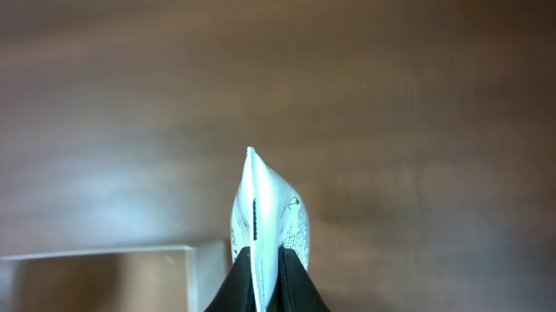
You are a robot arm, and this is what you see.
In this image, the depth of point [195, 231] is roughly 13.8 in.
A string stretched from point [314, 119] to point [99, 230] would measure 12.2 in.
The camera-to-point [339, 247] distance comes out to 13.0 in.
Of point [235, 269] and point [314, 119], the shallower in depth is point [235, 269].
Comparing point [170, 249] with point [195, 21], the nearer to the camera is point [170, 249].
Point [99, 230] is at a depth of 14.3 in.
